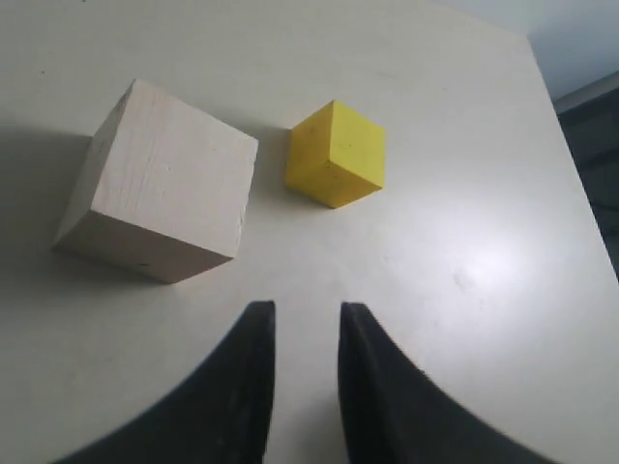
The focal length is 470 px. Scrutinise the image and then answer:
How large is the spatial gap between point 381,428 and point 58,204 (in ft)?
0.897

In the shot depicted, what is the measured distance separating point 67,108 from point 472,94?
21.40 inches

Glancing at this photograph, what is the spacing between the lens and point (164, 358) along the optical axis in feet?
0.977

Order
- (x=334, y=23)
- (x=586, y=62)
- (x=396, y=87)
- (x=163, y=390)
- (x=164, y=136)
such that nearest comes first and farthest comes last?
(x=164, y=136)
(x=163, y=390)
(x=334, y=23)
(x=396, y=87)
(x=586, y=62)

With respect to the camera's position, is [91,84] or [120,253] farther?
[91,84]

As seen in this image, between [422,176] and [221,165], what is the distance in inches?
12.56

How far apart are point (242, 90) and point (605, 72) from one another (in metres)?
1.145

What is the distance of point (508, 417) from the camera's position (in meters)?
0.499

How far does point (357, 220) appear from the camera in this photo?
17.65 inches

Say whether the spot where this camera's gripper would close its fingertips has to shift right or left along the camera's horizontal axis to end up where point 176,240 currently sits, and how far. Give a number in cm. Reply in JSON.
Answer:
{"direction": "left", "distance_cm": 6.9}

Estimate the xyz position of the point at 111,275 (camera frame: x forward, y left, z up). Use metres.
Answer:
(0.294, 0.120, -0.040)

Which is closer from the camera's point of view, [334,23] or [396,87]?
[334,23]

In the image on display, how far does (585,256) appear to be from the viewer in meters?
0.749

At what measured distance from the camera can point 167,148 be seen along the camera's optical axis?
25.6cm

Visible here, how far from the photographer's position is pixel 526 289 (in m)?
0.604

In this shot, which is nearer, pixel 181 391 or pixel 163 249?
pixel 181 391

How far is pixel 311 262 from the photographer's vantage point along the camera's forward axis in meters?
0.397

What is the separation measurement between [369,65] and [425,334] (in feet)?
0.981

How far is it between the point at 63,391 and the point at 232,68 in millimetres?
274

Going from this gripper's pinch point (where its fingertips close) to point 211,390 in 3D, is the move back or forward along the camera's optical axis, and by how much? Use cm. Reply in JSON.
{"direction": "back", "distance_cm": 4.3}

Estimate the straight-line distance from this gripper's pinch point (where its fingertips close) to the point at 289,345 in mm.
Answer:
249

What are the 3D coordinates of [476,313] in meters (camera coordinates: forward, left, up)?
(0.521, -0.183, -0.113)

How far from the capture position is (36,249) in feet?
0.896

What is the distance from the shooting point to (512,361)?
21.06 inches

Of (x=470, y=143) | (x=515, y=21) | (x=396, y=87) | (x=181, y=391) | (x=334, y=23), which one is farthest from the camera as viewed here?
(x=515, y=21)

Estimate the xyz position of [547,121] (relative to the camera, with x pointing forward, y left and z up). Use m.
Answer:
(0.825, -0.412, 0.153)

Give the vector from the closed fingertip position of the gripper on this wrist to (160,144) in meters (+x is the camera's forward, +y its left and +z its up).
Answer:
(0.135, 0.080, 0.067)
